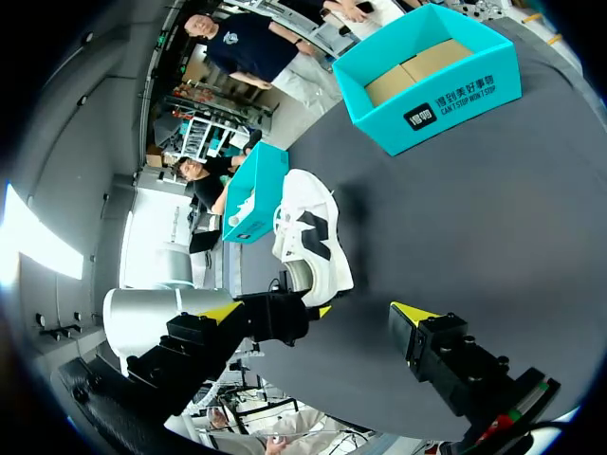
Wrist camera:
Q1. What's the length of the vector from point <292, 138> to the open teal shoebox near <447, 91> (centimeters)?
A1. 248.0cm

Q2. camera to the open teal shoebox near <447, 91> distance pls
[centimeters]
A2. 21.8cm

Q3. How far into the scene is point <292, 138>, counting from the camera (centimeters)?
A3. 241.2cm

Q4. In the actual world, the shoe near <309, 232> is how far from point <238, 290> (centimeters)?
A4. 80.3cm

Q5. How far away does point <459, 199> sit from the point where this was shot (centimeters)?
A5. 28.7cm

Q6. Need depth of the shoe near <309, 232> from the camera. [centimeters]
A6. 36.6cm

